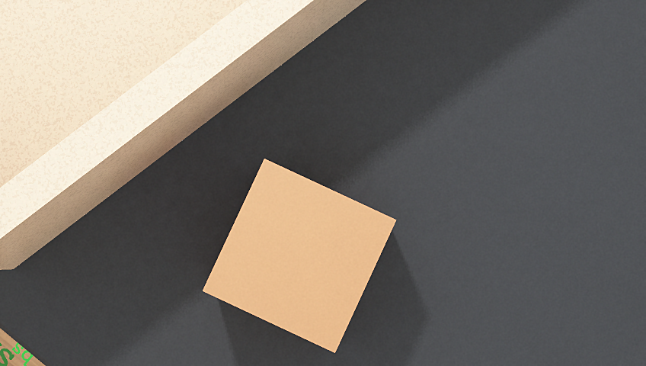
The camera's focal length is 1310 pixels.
The spot at pixel (248, 294) sits forty-four centimetres from the camera.
The image puts the cube at (299, 255) at a depth of forty-four centimetres.
The distance between the lens and the spot at pixel (6, 235) is forty-two centimetres.
By my estimate, the spot at pixel (570, 343) is forty-nine centimetres from the camera.
The straight-line distance between the spot at pixel (273, 200) and the spot at pixel (248, 294) is three centimetres.
The distance from the spot at pixel (130, 78) to the spot at pixel (6, 235) is ten centimetres.
Seen from the camera, the spot at pixel (130, 78) lies at a depth of forty-nine centimetres.
